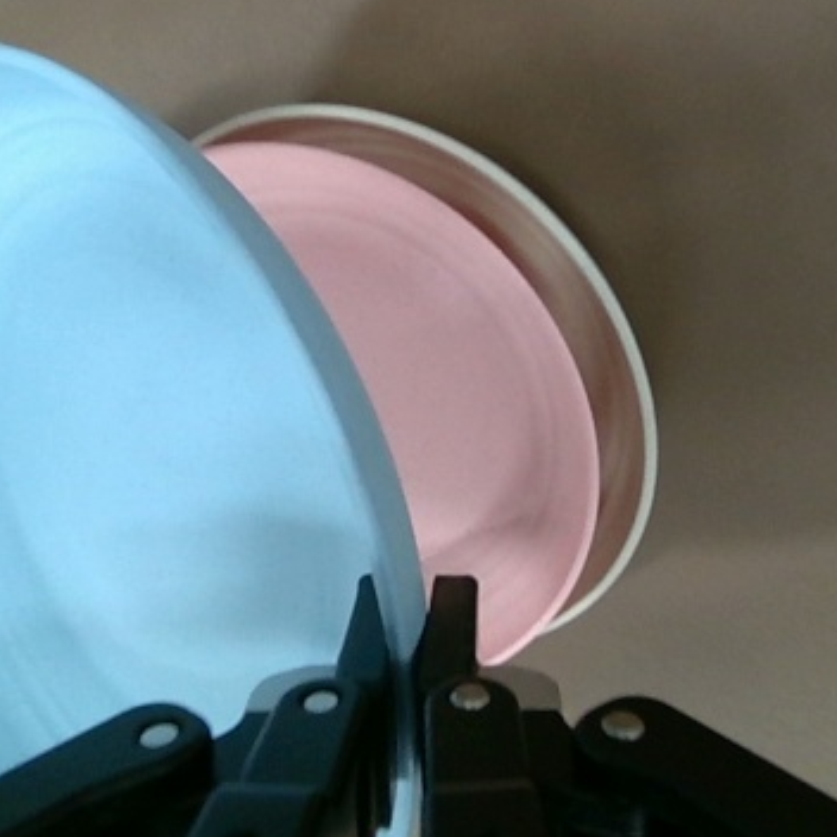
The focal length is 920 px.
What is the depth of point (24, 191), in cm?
19.8
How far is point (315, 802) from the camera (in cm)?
9.1
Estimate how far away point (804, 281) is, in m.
0.25
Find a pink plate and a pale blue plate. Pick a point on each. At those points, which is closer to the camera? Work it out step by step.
Pink plate: at (460, 353), depth ~ 27.1 cm
Pale blue plate: at (117, 479), depth ~ 21.8 cm
Compare the depths: 21.8 < 27.1
Closer to the camera: pale blue plate
